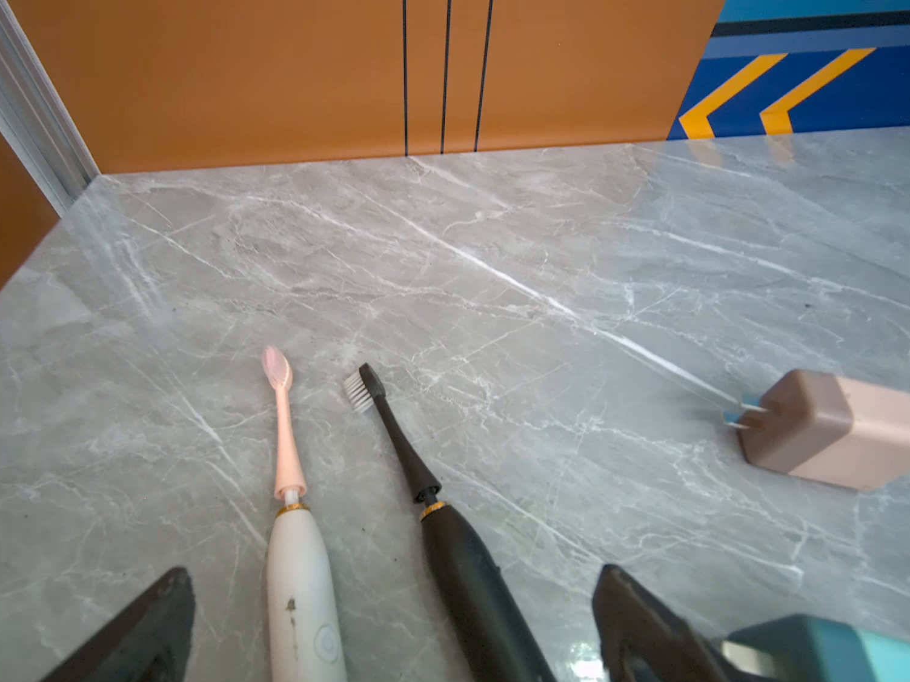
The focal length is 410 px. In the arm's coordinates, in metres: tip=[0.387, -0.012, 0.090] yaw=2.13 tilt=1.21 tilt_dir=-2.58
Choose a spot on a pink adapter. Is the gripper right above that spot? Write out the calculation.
Pink adapter: pixel (849, 433)
Spot straight below the gripper: (403, 648)
Error right in the image: about 0.173 m
Error up in the image: about 0.057 m
Image right, in the arm's axes = (cos(yaw), sin(yaw)) = (cos(2.13), sin(2.13)) = (-0.531, 0.848)
Image up, in the arm's axes = (-sin(yaw), cos(yaw)) = (-0.848, -0.531)
Move = error right * image right + error up * image up = 0.173 * (-0.531, 0.848) + 0.057 * (-0.848, -0.531) = (-0.140, 0.116) m
New position = tip + move = (0.387, -0.012) + (-0.140, 0.116) = (0.247, 0.104) m
Distance to move = sqrt((-0.140)^2 + 0.116^2) = 0.182 m
Lined up (within 0.02 m)? 0.182 >= 0.02, so no
